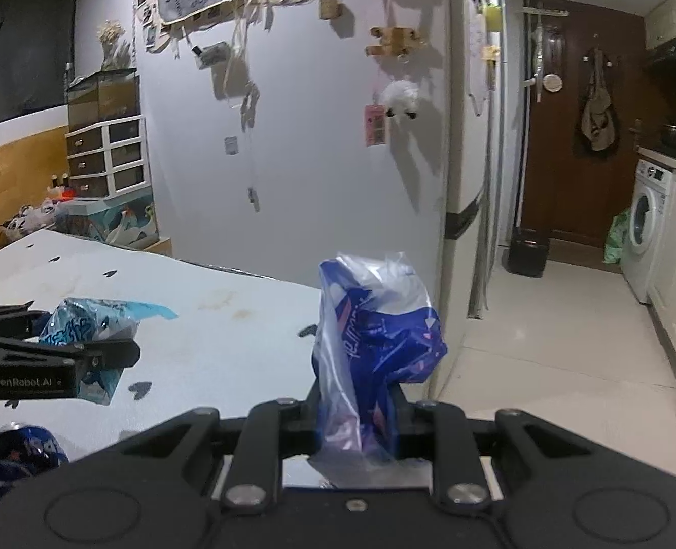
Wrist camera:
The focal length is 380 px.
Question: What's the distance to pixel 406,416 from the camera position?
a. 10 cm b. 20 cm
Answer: a

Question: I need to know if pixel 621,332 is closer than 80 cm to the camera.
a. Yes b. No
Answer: b

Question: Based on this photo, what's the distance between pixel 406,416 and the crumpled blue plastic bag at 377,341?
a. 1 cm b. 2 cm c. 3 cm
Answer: c

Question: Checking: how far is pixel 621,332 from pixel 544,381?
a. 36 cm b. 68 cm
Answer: b

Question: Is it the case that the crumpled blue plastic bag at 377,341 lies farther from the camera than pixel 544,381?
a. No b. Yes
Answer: a

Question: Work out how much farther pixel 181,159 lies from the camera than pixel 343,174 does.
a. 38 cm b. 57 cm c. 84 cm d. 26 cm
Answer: d

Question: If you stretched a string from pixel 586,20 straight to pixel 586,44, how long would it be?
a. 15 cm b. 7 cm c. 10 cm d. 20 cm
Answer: d

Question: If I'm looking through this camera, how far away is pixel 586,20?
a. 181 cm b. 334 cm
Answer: a

